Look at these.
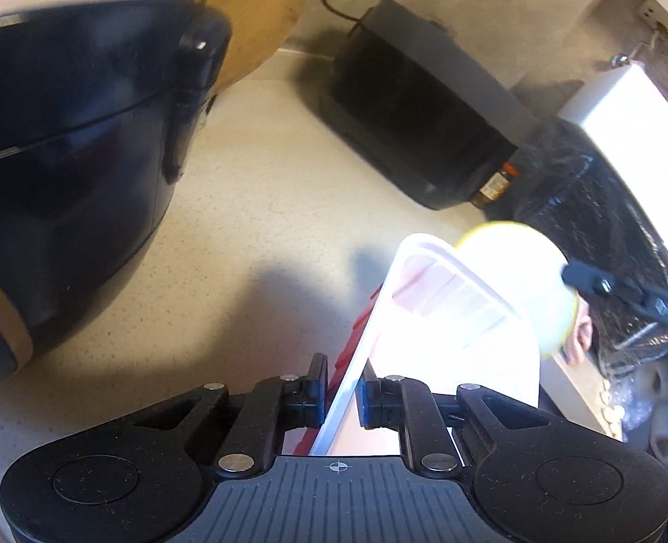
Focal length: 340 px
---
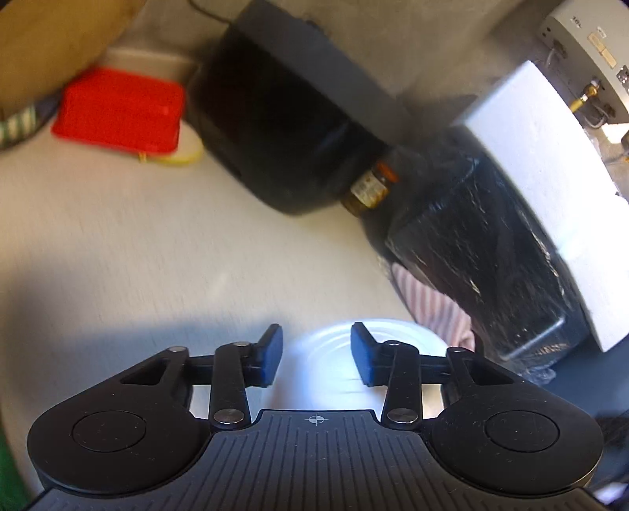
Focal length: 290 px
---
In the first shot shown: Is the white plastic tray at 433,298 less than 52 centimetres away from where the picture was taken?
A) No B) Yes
B)
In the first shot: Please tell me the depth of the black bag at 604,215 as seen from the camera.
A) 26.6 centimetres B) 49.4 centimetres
B)
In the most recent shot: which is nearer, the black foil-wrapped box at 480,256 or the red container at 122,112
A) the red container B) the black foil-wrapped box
A)
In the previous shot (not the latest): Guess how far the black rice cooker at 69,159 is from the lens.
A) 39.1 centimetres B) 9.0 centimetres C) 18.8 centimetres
B)
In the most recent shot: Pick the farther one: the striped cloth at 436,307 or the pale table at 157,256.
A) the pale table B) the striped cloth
B)
